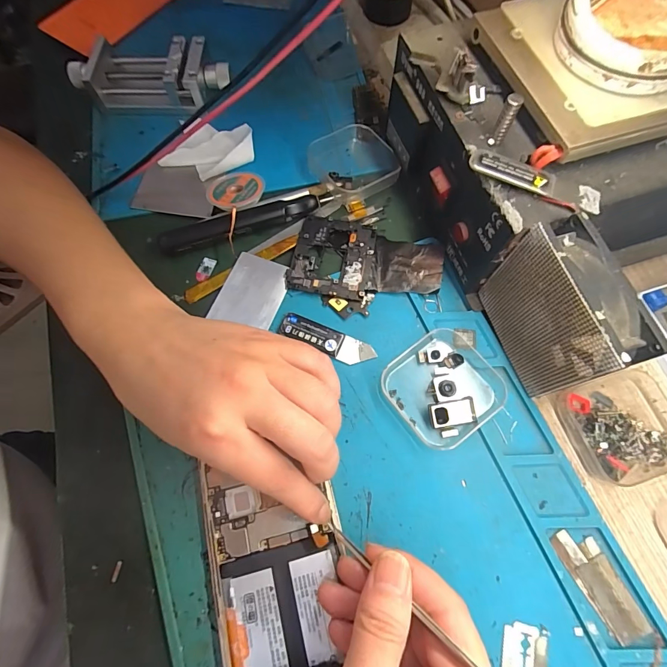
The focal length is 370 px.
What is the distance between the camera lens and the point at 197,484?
8.97 inches

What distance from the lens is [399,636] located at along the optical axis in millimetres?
156

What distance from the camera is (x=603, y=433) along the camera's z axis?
0.228 m

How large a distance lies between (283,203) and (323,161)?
55 mm

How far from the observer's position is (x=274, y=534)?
0.213 m

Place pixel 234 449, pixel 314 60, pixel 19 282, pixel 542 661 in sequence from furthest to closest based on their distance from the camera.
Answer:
pixel 19 282 → pixel 314 60 → pixel 542 661 → pixel 234 449

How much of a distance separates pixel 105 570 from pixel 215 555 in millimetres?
66

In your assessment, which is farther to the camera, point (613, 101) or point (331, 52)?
point (331, 52)

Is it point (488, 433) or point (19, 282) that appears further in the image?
point (19, 282)

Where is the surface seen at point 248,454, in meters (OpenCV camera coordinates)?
(-0.041, 0.058, 0.178)

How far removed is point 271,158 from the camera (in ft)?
1.040

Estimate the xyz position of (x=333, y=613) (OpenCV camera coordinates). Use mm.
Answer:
(0, 139, 185)

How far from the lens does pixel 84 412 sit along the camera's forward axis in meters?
0.247

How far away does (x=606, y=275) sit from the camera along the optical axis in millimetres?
180

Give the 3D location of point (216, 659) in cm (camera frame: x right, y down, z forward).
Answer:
(-6.2, 17.2, 19.6)

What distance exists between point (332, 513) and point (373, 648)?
0.072 m

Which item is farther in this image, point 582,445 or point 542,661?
point 582,445

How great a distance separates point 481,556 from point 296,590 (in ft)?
0.346

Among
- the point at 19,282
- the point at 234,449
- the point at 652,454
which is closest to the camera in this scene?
the point at 234,449

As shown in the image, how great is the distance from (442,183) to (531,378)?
13.6 centimetres

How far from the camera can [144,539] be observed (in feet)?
0.722

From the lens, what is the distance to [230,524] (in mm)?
216

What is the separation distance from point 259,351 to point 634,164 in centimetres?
22.9
